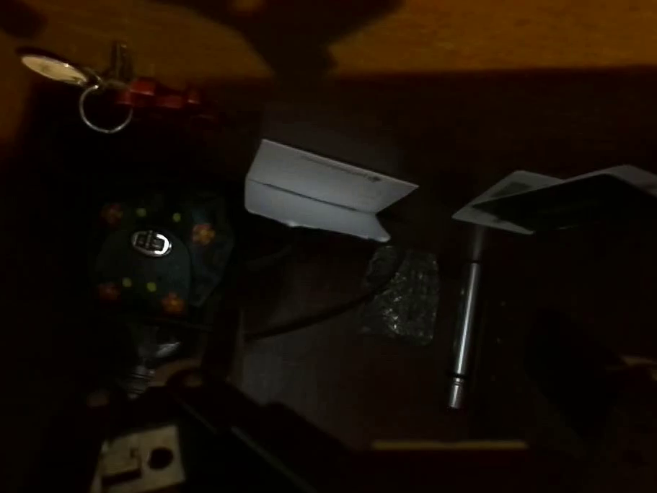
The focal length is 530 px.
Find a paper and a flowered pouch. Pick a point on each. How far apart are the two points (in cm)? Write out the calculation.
Paper: pixel (329, 180), depth ≈ 31.5 cm
Flowered pouch: pixel (152, 253), depth ≈ 34.3 cm
Offset in the image plane ≈ 12.0 cm
Depth offset = 34.3 − 31.5 = 2.8 cm
Distance = √(offset in the image plane² + depth offset²) = √(12.0² + 2.8²) = 12.3 cm
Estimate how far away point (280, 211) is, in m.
0.345
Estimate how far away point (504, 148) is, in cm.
23.5
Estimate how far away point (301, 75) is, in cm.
21.3
